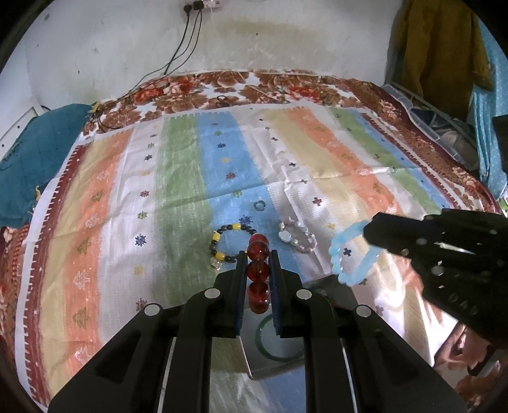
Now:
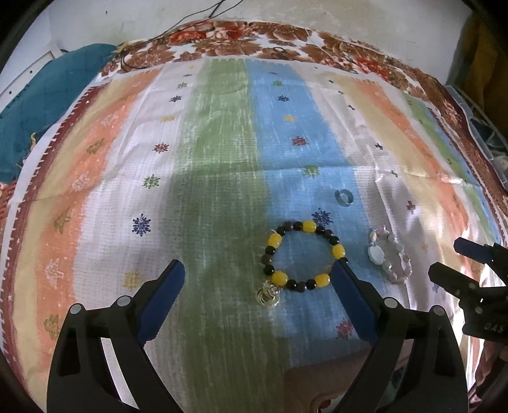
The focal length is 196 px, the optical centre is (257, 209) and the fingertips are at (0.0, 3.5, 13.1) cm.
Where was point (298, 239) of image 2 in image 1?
[230, 234]
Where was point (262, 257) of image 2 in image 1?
[209, 246]
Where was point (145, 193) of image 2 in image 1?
[140, 222]
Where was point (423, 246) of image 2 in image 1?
[330, 225]
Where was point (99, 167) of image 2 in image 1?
[104, 210]
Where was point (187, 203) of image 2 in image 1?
[166, 224]
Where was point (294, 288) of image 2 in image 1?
[229, 260]
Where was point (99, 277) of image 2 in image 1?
[117, 275]
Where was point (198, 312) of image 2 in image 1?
[177, 280]
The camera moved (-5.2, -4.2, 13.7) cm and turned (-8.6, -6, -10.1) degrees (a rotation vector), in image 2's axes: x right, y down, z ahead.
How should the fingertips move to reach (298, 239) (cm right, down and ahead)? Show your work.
In image 1: (230, 234)
Lens distortion: small
With the camera's turn undone = (230, 234) rotated by (8.6, 6, 10.1) degrees = (249, 201)
Shift in x = 249 - 298 = -49 px
Pixels from centre = 249 - 257 = -8 px
Depth = (focal length * move right - pixels from centre * move ahead) / shift = (196 * (-5.2) - (-8) * 13.7) / (-49) = (-1019.2 - (-109.6)) / (-49) = -909.6 / (-49) = 18.6 cm
Right of the camera = (x - centre x) * depth / focal length = (298 - 257) * 18.6 / 196 = 3.9 cm
Down from the camera = (y - centre y) * depth / focal length = (239 - 209) * 18.6 / 196 = 2.8 cm
Offset = (right, down, depth) - fingertips = (3.9, 2.8, 18.6) - (0.0, 3.5, 13.1) = (3.9, -0.7, 5.5) cm
Would the fingertips close on that exact spot? no
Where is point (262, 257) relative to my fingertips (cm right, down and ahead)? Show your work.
In image 1: (209, 246)
Lens distortion: small
With the camera's turn undone = (209, 246) rotated by (8.6, 6, 10.1) degrees = (228, 209)
Shift in y = 209 - 257 = -48 px
Pixels from centre = 209 - 209 = 0 px
Depth = (focal length * move down - pixels from centre * move ahead) / shift = (196 * (-4.2) - 0 * 13.7) / (-48) = (-823.2 - 0) / (-48) = -823.2 / (-48) = 17.2 cm
Right of the camera = (x - centre x) * depth / focal length = (262 - 257) * 17.2 / 196 = 0.4 cm
Down from the camera = (y - centre y) * depth / focal length = (257 - 209) * 17.2 / 196 = 4.2 cm
Offset = (right, down, depth) - fingertips = (0.4, 4.2, 17.2) - (0.0, 3.5, 13.1) = (0.4, 0.7, 4.1) cm
Would the fingertips close on that exact spot? no
